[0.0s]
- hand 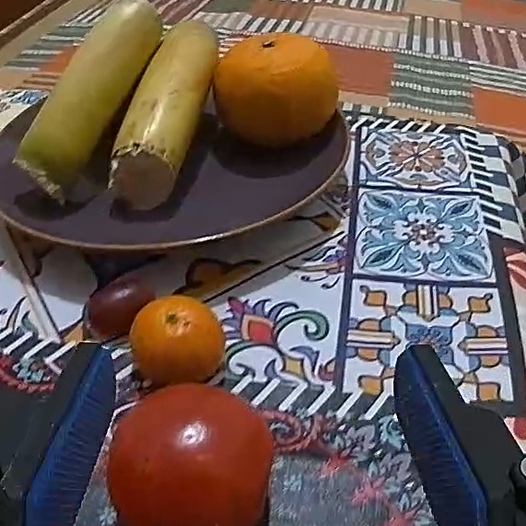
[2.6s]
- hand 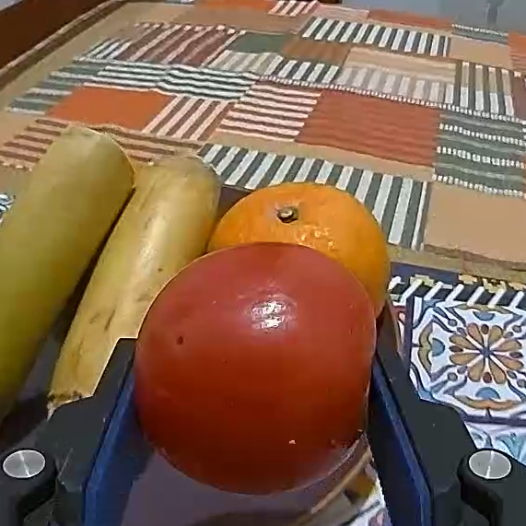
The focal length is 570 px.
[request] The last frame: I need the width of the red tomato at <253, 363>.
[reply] 42 millimetres
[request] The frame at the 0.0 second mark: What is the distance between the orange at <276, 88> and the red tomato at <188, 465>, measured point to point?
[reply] 189 millimetres
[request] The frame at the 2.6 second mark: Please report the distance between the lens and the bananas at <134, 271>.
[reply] 183 millimetres
